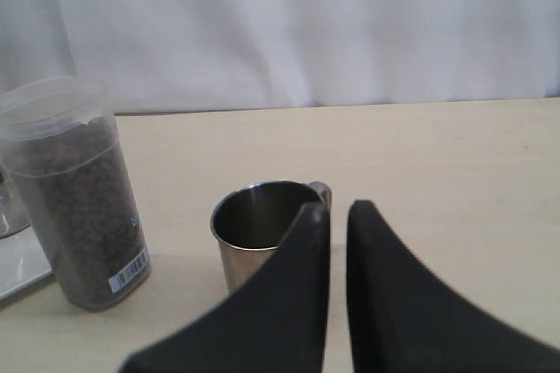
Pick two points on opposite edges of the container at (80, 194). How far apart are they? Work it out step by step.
Actual span ~ 18.4 cm
Opposite edges: (43, 82), (99, 311)
Apparent span = sqrt((99 - 43)**2 + (311 - 82)**2) = 236 px
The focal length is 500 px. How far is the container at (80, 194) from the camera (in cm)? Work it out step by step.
Distance = focal length * actual span / apparent span = 500 * 18.4 / 236 = 39.0 cm
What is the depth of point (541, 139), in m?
0.576
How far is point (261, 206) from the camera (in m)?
0.397
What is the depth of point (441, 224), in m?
0.451
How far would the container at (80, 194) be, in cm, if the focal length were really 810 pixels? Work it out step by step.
Distance = focal length * actual span / apparent span = 810 * 18.4 / 236 = 63.2 cm
